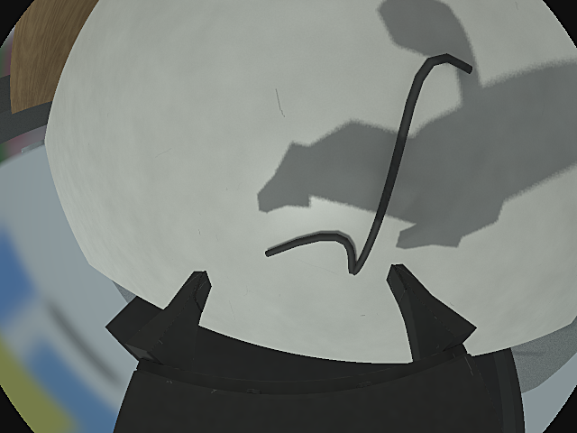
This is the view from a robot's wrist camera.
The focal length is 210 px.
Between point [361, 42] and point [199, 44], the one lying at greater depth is point [199, 44].
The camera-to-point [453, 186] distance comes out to 9.3 cm.
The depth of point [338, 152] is 11.0 cm.
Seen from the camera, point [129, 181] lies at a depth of 19.1 cm.
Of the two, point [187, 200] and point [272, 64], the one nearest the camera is point [272, 64].
